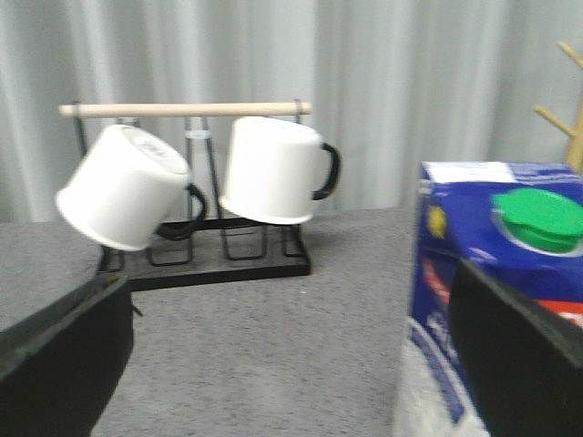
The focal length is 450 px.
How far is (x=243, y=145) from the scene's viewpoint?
1.347 feet

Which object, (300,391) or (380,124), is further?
(380,124)

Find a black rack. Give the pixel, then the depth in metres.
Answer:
(219, 264), 0.506 metres

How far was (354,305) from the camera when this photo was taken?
0.45m

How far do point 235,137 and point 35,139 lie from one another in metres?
0.31

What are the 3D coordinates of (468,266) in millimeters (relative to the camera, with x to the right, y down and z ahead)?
(36, 14, 92)

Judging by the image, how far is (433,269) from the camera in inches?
8.76

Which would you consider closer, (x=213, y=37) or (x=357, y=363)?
(x=357, y=363)

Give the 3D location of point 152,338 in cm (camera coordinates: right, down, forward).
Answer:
(-12.4, 12.4, 39.9)

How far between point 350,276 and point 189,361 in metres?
0.20

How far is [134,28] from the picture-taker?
0.55m

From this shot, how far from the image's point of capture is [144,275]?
1.578ft

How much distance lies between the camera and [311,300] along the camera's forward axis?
17.93 inches

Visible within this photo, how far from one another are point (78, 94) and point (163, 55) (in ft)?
0.40

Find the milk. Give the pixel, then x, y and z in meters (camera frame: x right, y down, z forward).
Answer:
(475, 228), at (0.076, 0.012, 0.186)

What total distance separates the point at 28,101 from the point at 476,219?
55.0cm

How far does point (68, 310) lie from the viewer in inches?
2.98

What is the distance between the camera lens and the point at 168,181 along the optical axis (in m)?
0.40

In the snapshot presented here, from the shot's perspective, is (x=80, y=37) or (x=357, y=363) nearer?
(x=357, y=363)
